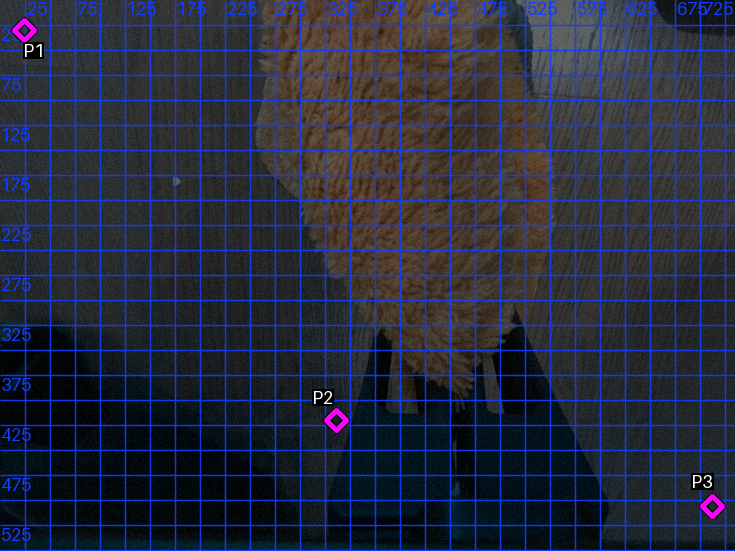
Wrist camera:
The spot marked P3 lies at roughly 51.8 cm from the camera.
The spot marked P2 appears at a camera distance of 50.7 cm.
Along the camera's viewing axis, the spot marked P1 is 37.1 cm out.
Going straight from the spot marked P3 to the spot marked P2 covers 42.9 cm.
